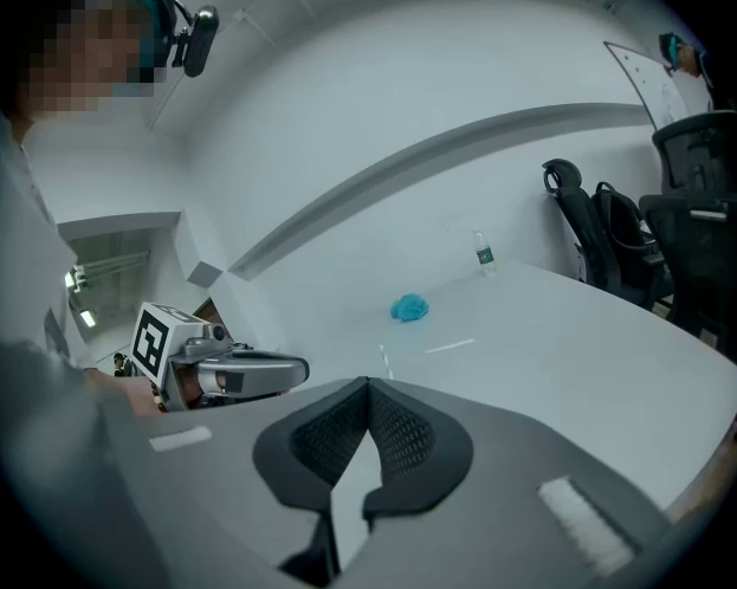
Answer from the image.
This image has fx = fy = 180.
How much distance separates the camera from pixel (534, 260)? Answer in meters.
I'd estimate 0.856 meters.

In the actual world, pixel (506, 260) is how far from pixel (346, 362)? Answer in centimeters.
roughly 91.2 centimeters

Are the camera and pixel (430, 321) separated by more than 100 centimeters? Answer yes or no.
No

